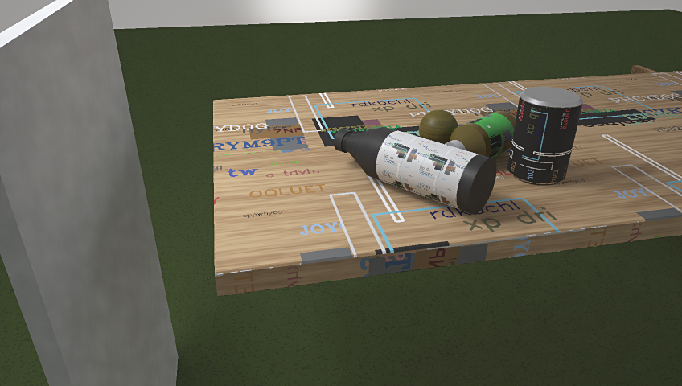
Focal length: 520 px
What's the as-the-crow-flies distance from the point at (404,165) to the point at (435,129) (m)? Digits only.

0.146

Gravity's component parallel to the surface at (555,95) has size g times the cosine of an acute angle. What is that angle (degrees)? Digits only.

90

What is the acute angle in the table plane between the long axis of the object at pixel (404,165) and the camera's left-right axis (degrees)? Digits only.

40

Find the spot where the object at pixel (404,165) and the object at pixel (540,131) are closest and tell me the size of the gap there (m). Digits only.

0.071

